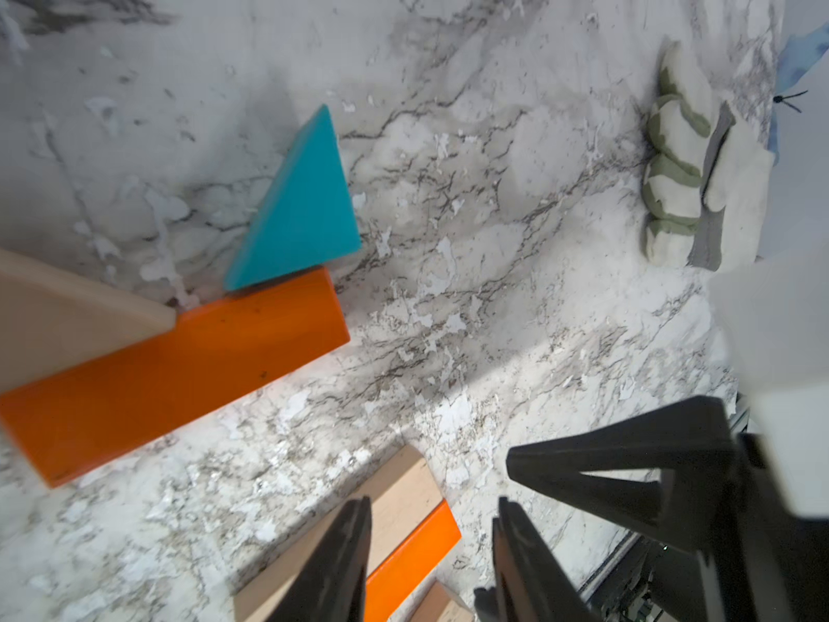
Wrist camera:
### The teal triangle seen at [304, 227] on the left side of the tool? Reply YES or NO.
YES

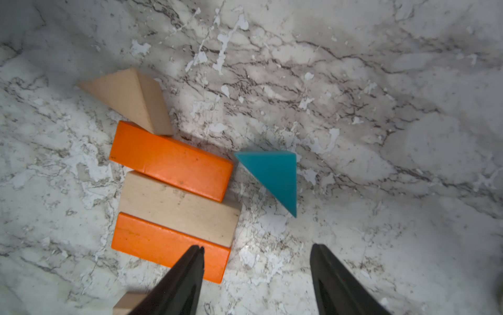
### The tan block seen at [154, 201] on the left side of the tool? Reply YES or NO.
YES

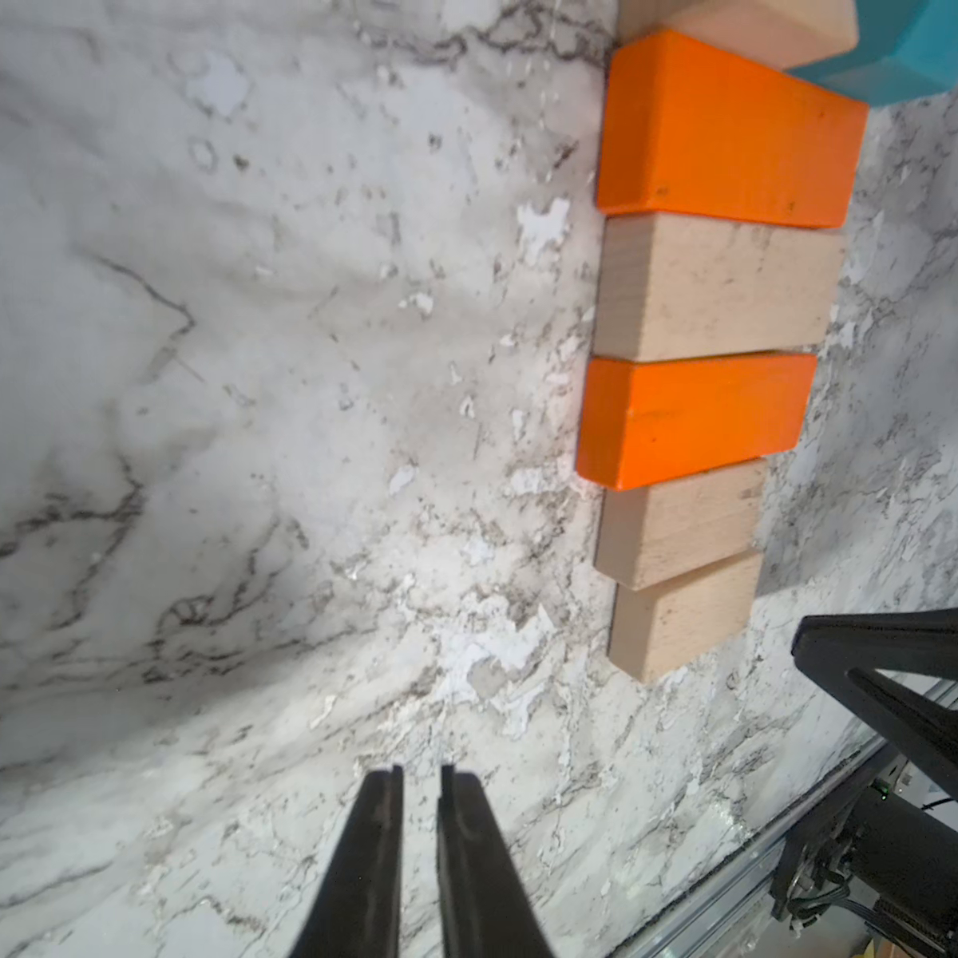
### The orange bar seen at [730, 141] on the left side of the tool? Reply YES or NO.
NO

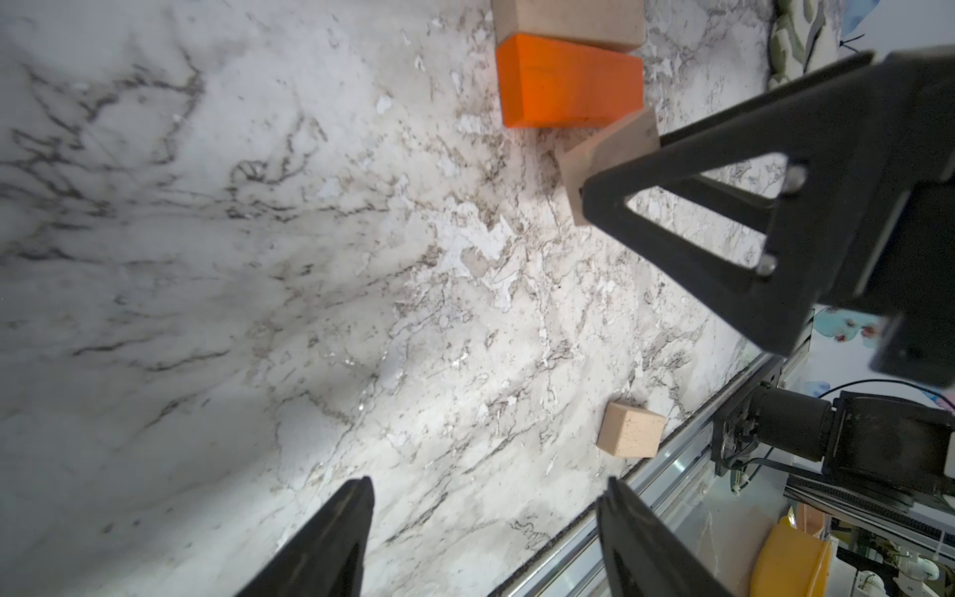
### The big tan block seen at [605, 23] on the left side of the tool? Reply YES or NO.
NO

